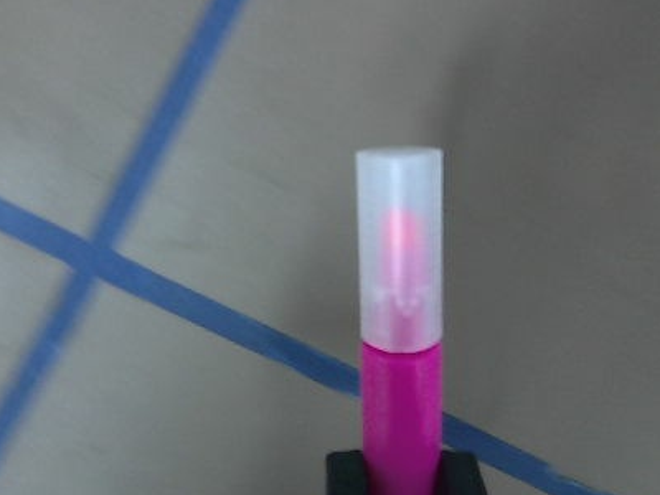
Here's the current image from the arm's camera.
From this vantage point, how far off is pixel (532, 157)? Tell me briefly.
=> That's 25.8 cm.
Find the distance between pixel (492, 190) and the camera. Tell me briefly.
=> 25.9 cm.
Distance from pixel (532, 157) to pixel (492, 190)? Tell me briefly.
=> Around 1.7 cm.
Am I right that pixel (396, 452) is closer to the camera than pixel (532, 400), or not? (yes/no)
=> yes
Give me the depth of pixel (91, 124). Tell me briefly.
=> Depth: 24.7 cm.
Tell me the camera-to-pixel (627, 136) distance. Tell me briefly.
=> Depth: 25.8 cm.
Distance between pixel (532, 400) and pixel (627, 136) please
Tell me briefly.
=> Around 9.8 cm, point to point.
